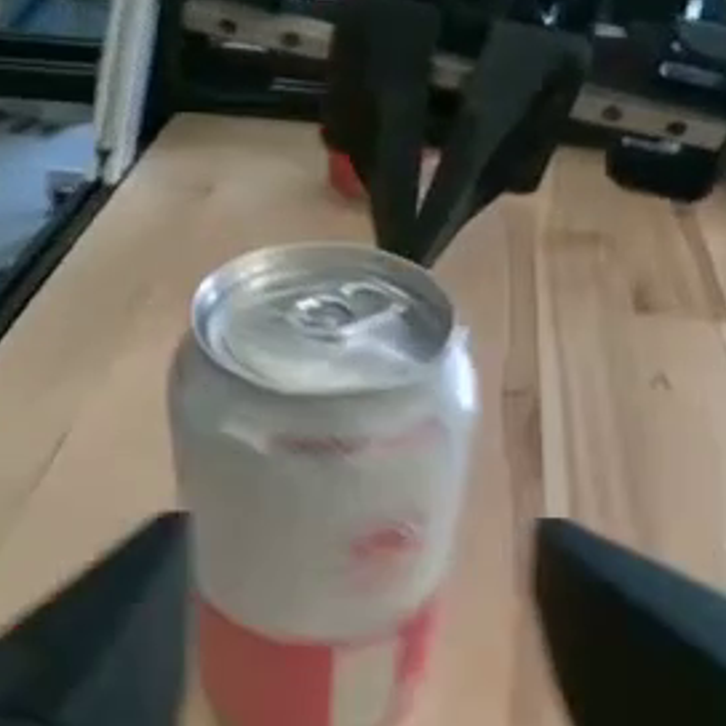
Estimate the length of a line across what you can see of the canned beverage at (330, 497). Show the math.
Real size ≈ 5.6 cm
Endpoints: (182, 497), (460, 497)
Size in the image = 460 − 182 = 278 px
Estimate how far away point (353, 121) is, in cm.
26.8
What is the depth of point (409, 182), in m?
0.23
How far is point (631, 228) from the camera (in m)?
0.46
